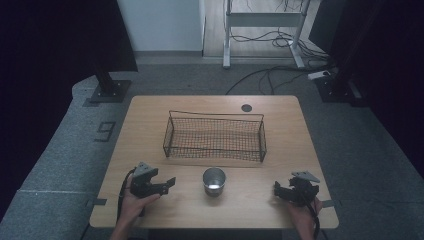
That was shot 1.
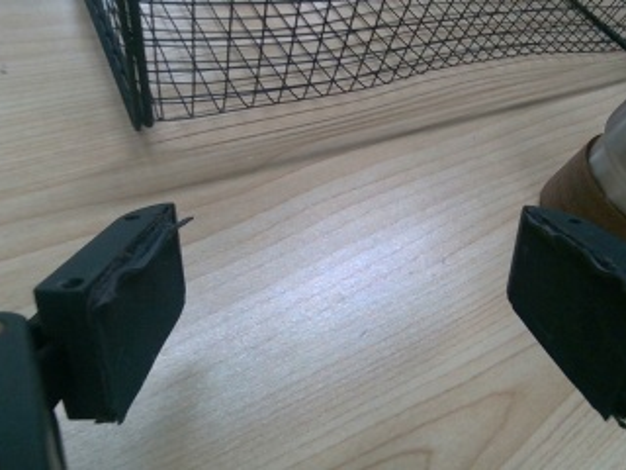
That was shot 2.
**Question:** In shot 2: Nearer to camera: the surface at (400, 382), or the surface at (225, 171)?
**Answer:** the surface at (400, 382)

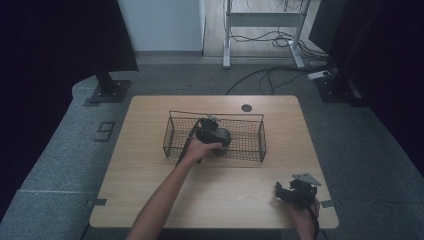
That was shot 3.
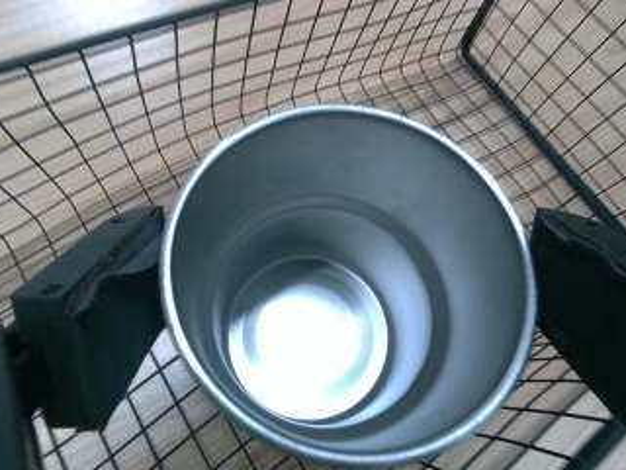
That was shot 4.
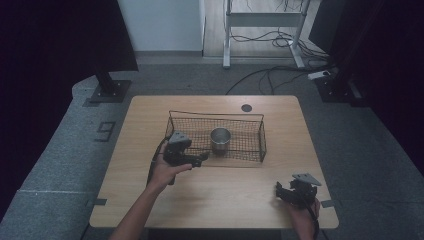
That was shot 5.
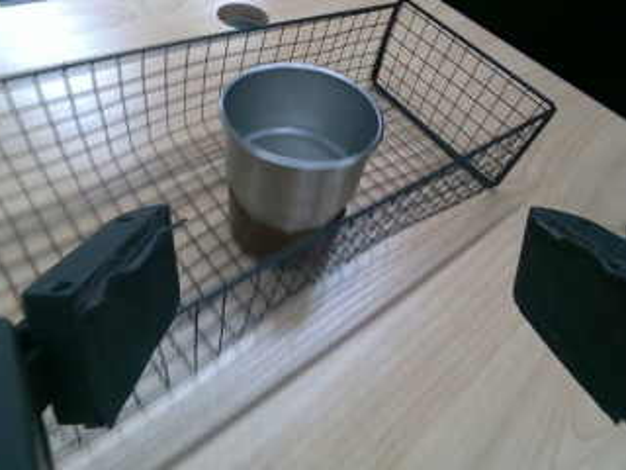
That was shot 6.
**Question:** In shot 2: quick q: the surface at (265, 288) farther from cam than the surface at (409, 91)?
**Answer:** no

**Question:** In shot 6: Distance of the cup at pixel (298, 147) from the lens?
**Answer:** 9.4 inches

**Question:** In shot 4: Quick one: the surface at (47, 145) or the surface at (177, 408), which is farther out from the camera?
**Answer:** the surface at (47, 145)

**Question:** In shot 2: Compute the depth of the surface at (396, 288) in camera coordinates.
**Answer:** 6.5 inches

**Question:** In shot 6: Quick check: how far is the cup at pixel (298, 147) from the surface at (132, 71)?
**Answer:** 7.1 inches

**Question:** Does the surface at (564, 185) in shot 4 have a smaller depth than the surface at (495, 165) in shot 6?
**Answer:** yes

